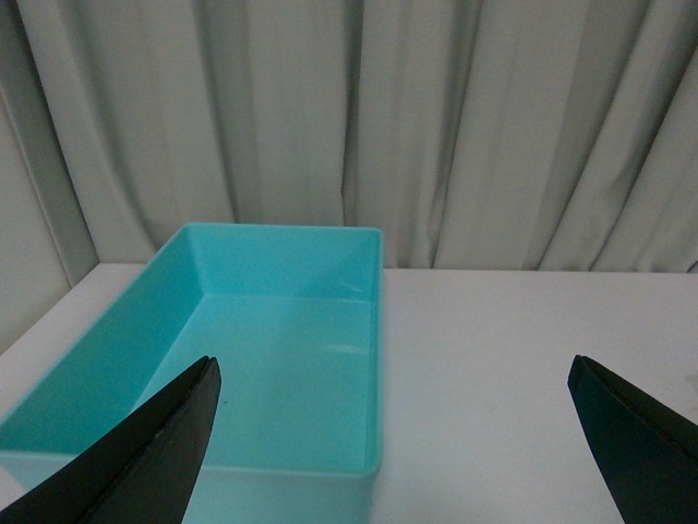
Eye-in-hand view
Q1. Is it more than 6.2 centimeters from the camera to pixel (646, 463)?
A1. Yes

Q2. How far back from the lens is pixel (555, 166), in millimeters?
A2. Around 499 millimeters.

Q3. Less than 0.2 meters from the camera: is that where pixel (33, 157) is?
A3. No

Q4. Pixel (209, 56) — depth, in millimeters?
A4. 454 millimeters or so.

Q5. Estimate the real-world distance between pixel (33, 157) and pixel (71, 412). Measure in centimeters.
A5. That's roughly 31.9 centimeters.

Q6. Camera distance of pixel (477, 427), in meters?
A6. Close to 0.396 meters.

